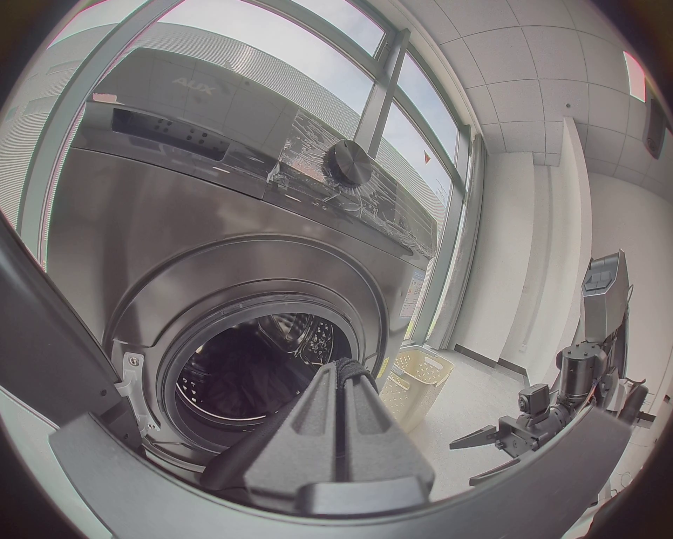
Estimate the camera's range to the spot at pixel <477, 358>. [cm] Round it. Its depth is about 173 centimeters.
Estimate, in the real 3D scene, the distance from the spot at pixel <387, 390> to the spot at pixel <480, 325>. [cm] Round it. 189 centimeters or so.
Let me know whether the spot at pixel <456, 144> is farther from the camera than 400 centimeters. no
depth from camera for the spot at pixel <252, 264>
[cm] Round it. The camera is 18 centimeters from the spot at pixel <252, 264>.
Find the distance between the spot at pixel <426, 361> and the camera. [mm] The spot at pixel <426, 361> sits about 891 millimeters away.
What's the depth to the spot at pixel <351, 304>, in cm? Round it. About 28 centimeters from the camera.
